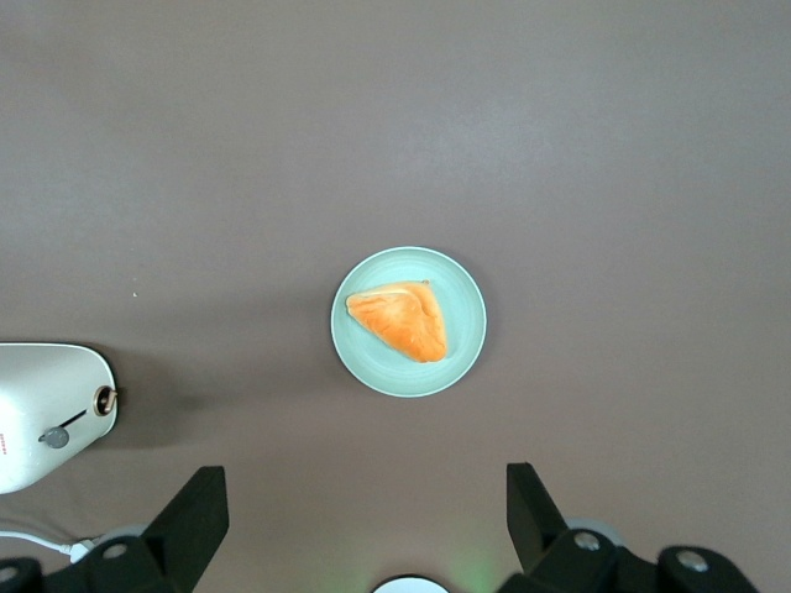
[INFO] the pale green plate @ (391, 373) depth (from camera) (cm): 63.4
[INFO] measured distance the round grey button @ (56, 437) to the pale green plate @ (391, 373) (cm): 38.5
